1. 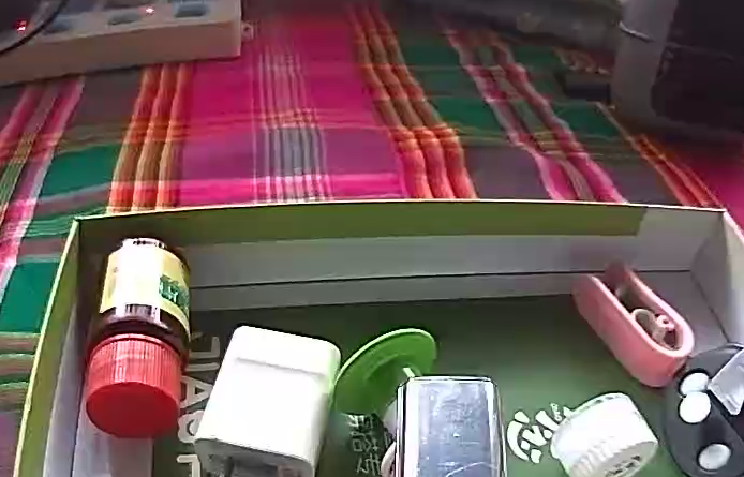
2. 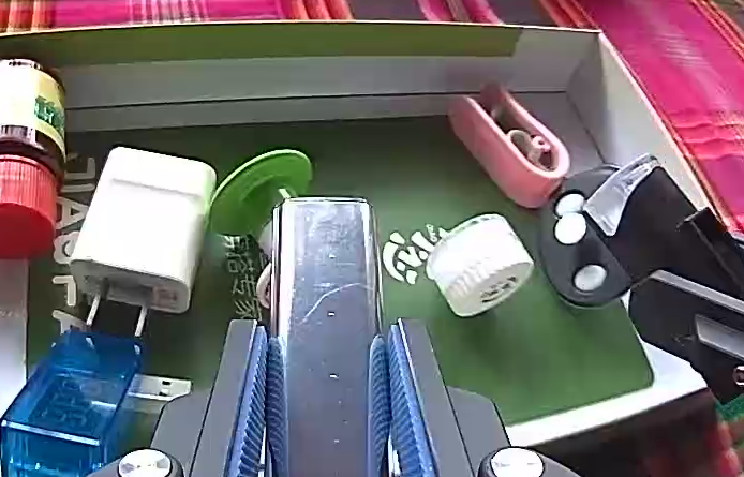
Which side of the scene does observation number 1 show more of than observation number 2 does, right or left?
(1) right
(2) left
(2)
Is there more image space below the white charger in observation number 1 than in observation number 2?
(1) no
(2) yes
(1)
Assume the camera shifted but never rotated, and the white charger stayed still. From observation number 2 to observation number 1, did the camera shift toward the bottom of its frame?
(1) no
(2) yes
(1)
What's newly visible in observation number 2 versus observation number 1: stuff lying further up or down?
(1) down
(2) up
(1)
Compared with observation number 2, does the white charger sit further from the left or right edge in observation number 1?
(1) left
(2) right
(1)
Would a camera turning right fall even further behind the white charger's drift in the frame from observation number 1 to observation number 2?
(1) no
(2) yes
(2)
